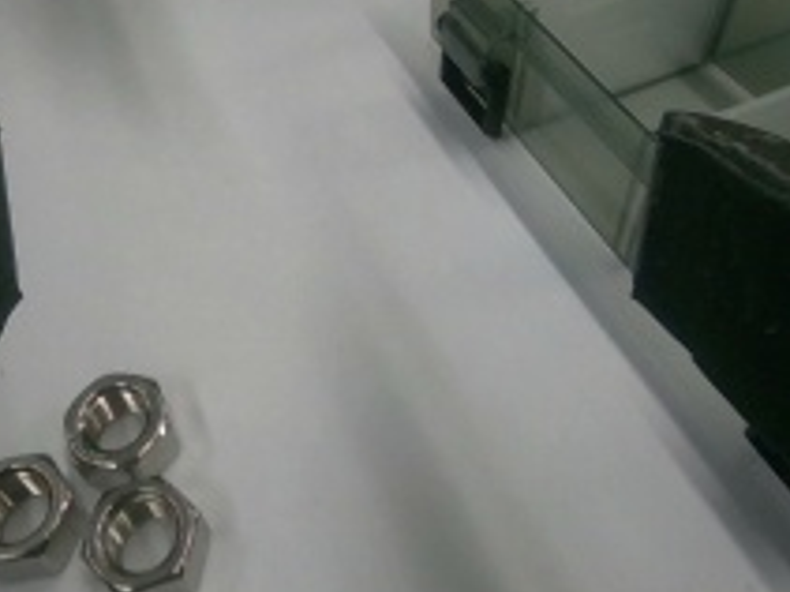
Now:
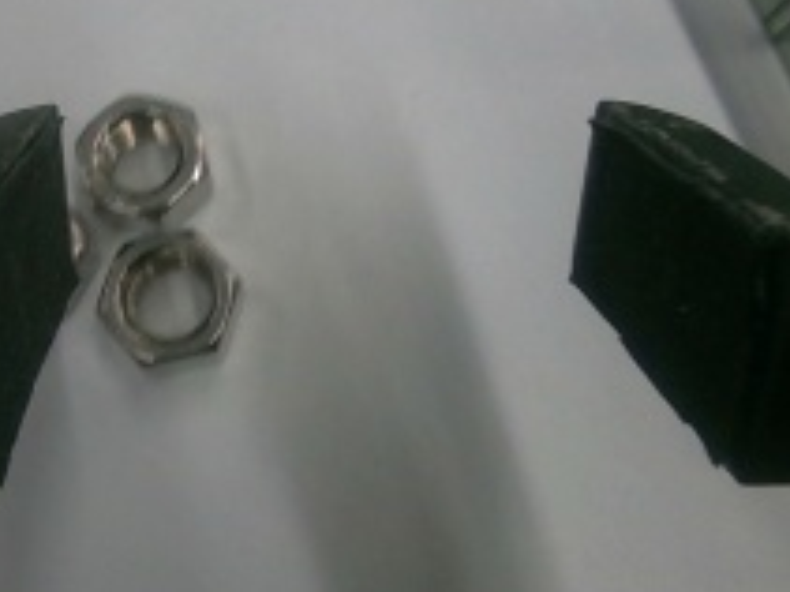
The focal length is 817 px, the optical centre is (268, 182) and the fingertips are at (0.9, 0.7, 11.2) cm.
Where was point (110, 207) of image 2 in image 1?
[90, 463]
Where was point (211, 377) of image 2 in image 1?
out of view
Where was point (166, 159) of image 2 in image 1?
[138, 423]
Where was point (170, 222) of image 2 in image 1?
[141, 472]
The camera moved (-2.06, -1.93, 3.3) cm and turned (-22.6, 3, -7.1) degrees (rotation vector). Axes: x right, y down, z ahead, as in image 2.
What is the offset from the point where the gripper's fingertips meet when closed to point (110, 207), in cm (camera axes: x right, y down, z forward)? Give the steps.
Match in image 1: (90, 463)
Lens distortion: small
With the camera's turn undone = (90, 463) rotated by (22.6, -3, 7.1) degrees = (41, 107)
Disparity in y = 107 - 207 = -100 px
Pixels from centre = 107 - 182 = -75 px
Depth = (focal length * move down - pixels from centre * move ahead) / disparity = (817 * (-1.93) - (-75) * 3.3) / (-100) = (-1576.81 - (-247.5)) / (-100) = -1329.31 / (-100) = 13.3 cm
Right of the camera = (x - centre x) * depth / focal length = (110 - 268) * 13.3 / 817 = -2.6 cm
Down from the camera = (y - centre y) * depth / focal length = (207 - 182) * 13.3 / 817 = 0.4 cm
From the fingertips = (right, down, depth) - fingertips = (-2.6, 0.4, 13.3) - (0.9, 0.7, 11.2) = (-3.5, -0.3, 2.1) cm
Would closing now pinch that exact spot? no
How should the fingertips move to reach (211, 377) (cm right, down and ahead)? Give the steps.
Match in image 1: out of view, so can't triangulate
Depth by eye ~ 13.6 cm
Right of the camera = (x - centre x) * depth / focal length = (211 - 268) * 13.6 / 817 = -0.9 cm
Down from the camera = (y - centre y) * depth / focal length = (377 - 182) * 13.6 / 817 = 3.2 cm
From the fingertips = (right, down, depth) - fingertips = (-0.9, 3.2, 13.6) - (0.9, 0.7, 11.2) = (-1.8, 2.5, 2.4) cm
Would closing now pinch that exact spot? no
